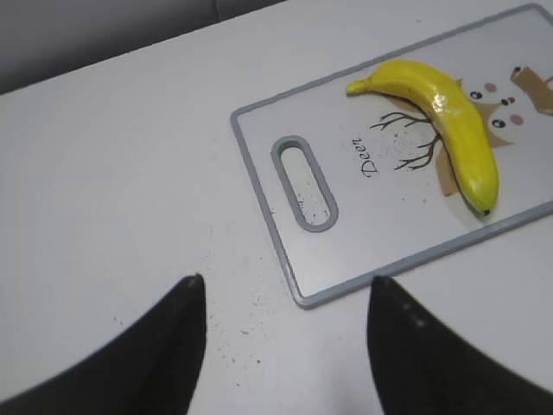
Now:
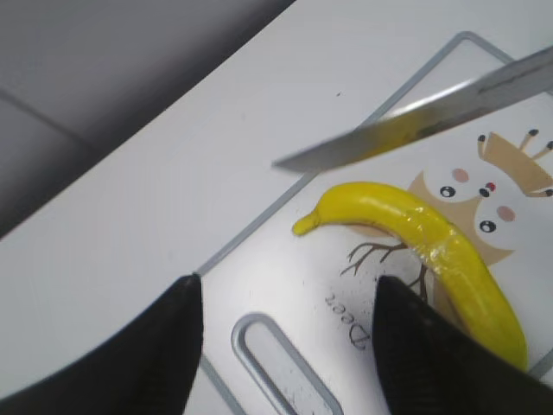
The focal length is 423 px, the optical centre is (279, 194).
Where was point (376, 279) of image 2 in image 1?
[396, 136]
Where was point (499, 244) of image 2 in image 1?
[504, 137]
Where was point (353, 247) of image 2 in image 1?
[388, 113]
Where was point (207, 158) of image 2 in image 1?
[299, 37]
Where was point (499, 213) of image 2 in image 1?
[512, 118]
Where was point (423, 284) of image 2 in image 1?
[432, 148]
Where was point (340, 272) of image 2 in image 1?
[371, 126]
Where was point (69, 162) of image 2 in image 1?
[198, 20]
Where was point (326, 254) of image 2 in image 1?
[365, 112]
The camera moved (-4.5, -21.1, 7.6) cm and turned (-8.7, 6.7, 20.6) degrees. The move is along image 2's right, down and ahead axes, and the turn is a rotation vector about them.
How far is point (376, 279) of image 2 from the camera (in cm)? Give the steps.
Same point in image 1: (396, 136)
Lens distortion: small
With the camera's turn undone = (396, 136) rotated by (8.7, -6.7, -20.6) degrees = (309, 42)
Disparity in y = 42 - 279 = -237 px
Pixels from centre = 42 - 194 = -152 px
Depth = (focal length * move down - pixels from centre * move ahead) / disparity = (423 * (-21.1) - (-152) * 7.6) / (-237) = (-8925.3 - (-1155.2)) / (-237) = -7770.1 / (-237) = 32.8 cm
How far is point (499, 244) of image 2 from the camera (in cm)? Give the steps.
Same point in image 1: (504, 137)
Lens distortion: small
With the camera's turn undone = (504, 137) rotated by (8.7, -6.7, -20.6) degrees = (409, 8)
Disparity in y = 8 - 244 = -236 px
Pixels from centre = 8 - 194 = -186 px
Depth = (focal length * move down - pixels from centre * move ahead) / disparity = (423 * (-21.1) - (-186) * 7.6) / (-236) = (-8925.3 - (-1413.6)) / (-236) = -7511.7 / (-236) = 31.8 cm
